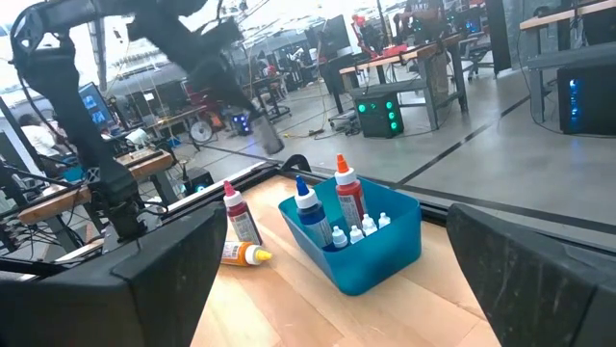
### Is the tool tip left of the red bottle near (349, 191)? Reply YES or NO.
YES

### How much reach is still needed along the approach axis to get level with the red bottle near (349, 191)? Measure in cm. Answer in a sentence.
The approach depth from the fingertips to the red bottle near (349, 191) is about 25.8 cm.

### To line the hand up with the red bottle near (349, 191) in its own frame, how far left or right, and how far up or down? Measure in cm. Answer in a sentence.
To center the red bottle near (349, 191) on the tool axis, the gripper moves 4.0 cm right and 9.9 cm down.

